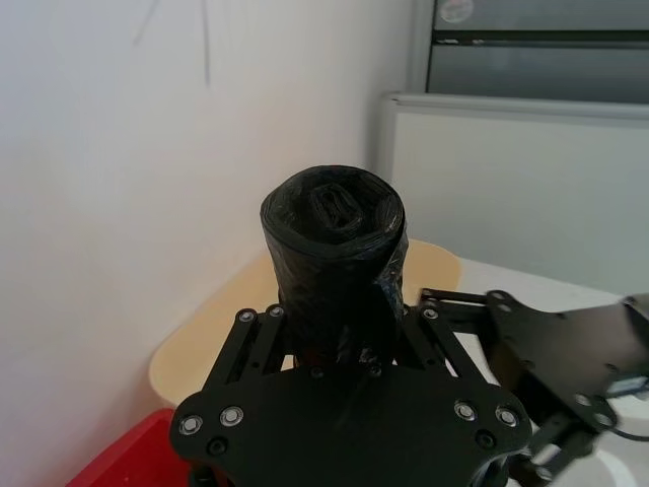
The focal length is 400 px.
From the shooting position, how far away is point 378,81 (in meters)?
0.899

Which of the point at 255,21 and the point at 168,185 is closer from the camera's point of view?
the point at 168,185

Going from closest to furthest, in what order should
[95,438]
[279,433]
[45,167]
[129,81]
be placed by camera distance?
[279,433] < [45,167] < [129,81] < [95,438]

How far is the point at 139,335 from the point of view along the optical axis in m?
0.383

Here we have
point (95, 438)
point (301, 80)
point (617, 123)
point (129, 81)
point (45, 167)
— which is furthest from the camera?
point (617, 123)

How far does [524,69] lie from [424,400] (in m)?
1.130

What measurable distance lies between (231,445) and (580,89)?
118.3cm

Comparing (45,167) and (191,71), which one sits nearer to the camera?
(45,167)

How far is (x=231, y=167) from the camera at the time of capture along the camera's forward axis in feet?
1.501

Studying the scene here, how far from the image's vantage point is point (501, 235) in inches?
34.40

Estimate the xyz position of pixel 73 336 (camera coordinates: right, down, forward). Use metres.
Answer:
(-0.201, 0.073, 0.317)

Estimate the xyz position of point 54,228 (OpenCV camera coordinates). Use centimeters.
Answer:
(-19.4, -1.2, 28.6)

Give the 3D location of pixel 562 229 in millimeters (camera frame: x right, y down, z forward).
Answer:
(496, -31, 822)

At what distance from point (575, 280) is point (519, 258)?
121 millimetres

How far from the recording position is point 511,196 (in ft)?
2.739

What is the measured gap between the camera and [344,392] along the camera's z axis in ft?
0.379

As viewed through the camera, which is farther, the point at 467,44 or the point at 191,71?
the point at 467,44

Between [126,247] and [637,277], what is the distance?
93.2cm

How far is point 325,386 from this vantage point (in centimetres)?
11.8

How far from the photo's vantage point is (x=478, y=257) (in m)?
0.913

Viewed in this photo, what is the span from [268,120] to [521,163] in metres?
0.560

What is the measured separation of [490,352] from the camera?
8.71 inches

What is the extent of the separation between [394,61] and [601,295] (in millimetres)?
697
